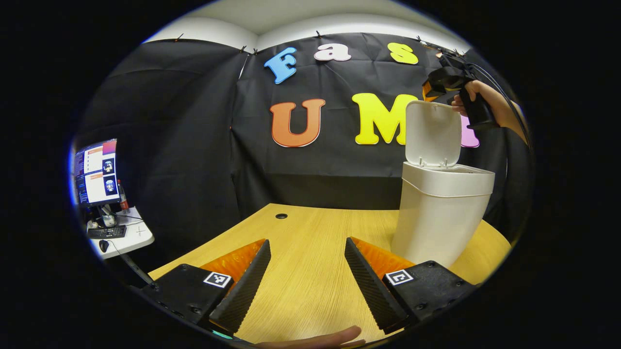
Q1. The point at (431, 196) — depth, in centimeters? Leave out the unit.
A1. 18.5

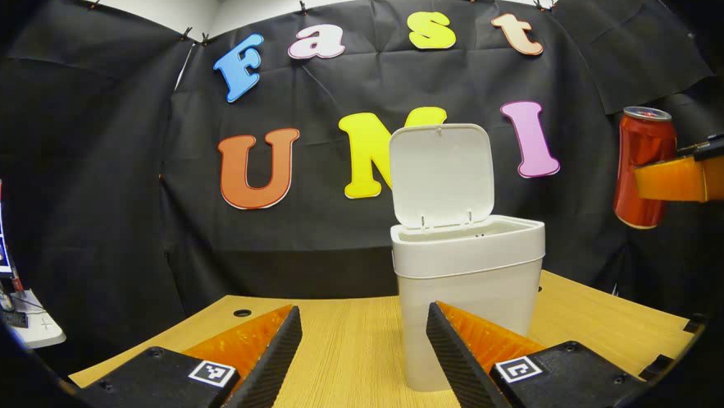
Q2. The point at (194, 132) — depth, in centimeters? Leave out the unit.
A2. 73.3

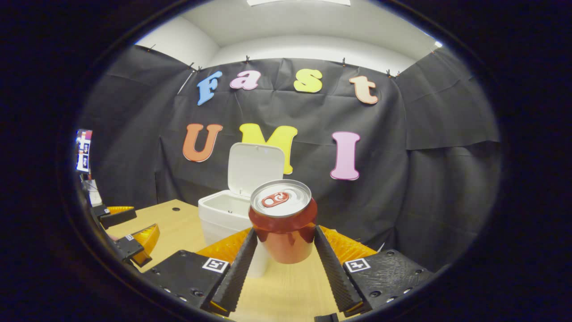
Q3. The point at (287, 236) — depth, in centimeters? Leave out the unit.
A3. 10.4

